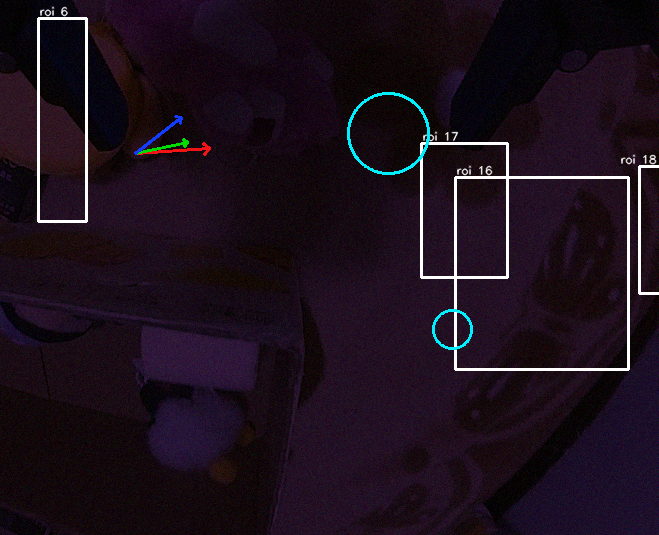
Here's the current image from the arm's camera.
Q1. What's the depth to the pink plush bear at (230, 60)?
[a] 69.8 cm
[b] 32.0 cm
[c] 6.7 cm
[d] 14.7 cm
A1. [d] 14.7 cm

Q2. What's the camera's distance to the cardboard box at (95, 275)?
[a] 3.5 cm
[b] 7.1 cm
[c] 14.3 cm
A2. [c] 14.3 cm

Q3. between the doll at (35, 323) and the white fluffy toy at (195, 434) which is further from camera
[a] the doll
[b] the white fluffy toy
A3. [b] the white fluffy toy

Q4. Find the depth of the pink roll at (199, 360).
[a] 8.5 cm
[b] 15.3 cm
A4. [b] 15.3 cm

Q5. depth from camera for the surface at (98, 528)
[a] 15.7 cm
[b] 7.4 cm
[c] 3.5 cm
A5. [a] 15.7 cm

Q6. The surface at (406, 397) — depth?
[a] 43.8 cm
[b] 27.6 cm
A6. [b] 27.6 cm

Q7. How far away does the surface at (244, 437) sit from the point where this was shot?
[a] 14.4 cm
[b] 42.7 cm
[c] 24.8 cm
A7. [c] 24.8 cm

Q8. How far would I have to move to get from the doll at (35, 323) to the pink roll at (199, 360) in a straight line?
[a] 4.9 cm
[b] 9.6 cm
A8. [b] 9.6 cm

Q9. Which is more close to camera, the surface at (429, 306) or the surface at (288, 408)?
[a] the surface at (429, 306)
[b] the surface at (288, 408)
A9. [b] the surface at (288, 408)

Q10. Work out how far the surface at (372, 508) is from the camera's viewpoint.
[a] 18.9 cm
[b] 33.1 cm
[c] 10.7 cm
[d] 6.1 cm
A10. [b] 33.1 cm

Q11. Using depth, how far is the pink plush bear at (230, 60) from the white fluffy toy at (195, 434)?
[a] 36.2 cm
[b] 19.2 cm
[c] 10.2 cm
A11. [b] 19.2 cm

